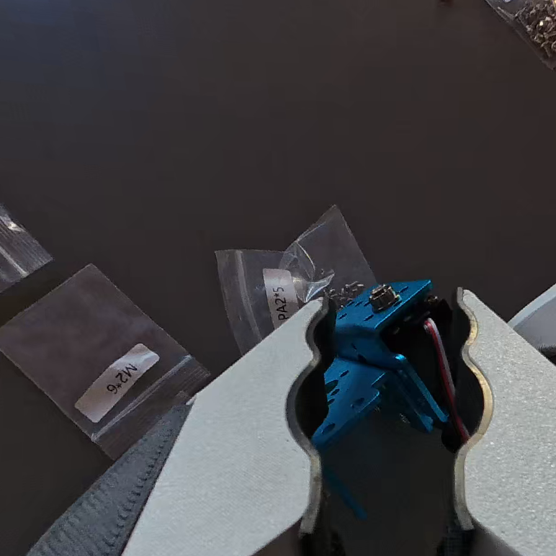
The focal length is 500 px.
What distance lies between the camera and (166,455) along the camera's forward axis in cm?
8.6

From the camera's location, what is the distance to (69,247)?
210 millimetres

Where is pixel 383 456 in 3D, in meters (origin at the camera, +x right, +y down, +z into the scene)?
(0.040, 0.066, 0.173)

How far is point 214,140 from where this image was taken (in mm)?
227

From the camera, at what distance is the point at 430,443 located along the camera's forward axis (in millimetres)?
174

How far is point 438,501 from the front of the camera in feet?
0.54

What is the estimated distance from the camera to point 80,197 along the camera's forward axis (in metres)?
0.22

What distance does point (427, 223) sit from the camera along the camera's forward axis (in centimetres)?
21.0

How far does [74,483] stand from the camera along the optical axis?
0.18m

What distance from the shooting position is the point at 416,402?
0.425 feet
